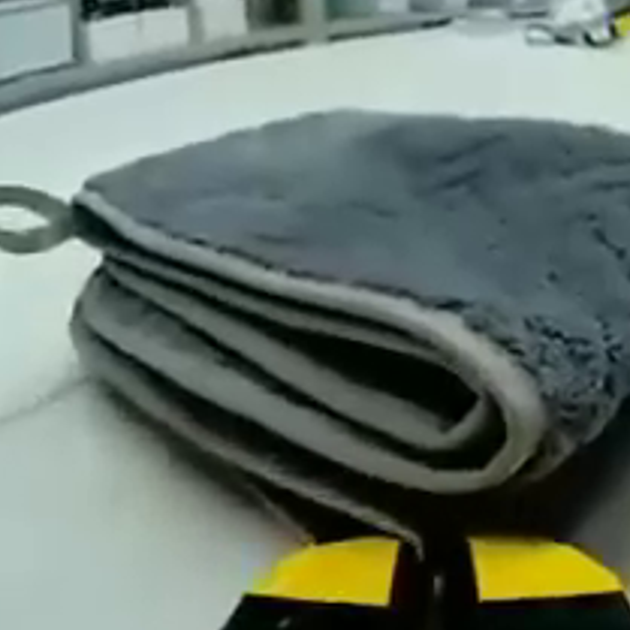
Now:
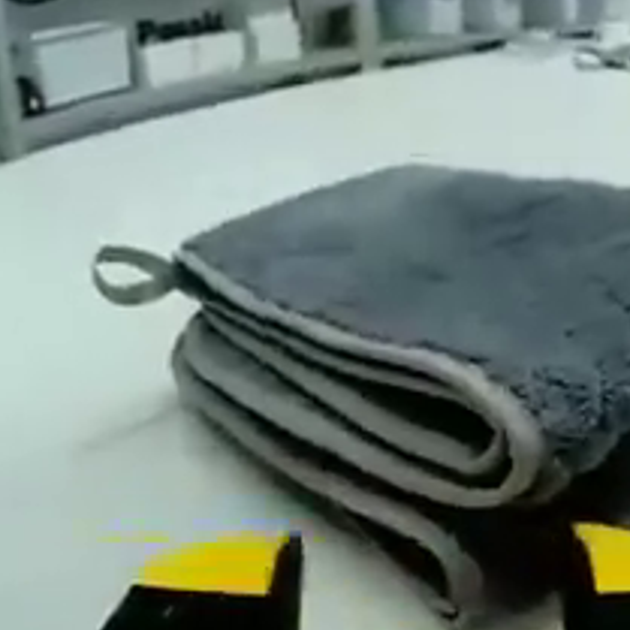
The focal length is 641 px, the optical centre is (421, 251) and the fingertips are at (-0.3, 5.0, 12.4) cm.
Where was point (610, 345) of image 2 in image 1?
[606, 294]
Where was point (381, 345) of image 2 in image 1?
[325, 287]
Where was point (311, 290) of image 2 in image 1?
[234, 226]
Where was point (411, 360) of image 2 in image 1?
[364, 306]
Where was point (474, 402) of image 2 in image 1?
[450, 358]
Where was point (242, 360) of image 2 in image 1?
[149, 313]
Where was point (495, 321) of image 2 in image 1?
[461, 263]
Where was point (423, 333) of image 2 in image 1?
[376, 274]
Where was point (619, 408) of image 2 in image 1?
[624, 368]
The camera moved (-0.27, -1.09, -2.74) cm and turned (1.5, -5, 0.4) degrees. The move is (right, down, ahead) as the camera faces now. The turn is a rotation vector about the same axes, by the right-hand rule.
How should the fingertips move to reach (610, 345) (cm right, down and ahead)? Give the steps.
Match in image 1: (606, 294)
Lens distortion: too large to triangulate
Depth by eye ≈ 15.2 cm
Right of the camera ≈ 4.7 cm
Down from the camera ≈ 2.3 cm
Offset = (right, down, depth) − fingertips = (4.7, 2.3, 15.2) − (-0.3, 5.0, 12.4) = (5.0, -2.7, 2.8) cm
Is that point where the fingertips would close? no
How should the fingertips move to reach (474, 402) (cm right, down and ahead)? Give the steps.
Match in image 1: (450, 358)
Lens distortion: too large to triangulate
Depth by eye ≈ 13.2 cm
Right of the camera = (x − centre x) × depth ÷ focal length = (474 − 421) × 13.2 ÷ 641 = 1.1 cm
Down from the camera = (y − centre y) × depth ÷ focal length = (402 − 251) × 13.2 ÷ 641 = 3.1 cm
Offset = (right, down, depth) − fingertips = (1.1, 3.1, 13.2) − (-0.3, 5.0, 12.4) = (1.4, -1.9, 0.8) cm
Is that point where the fingertips would close? no
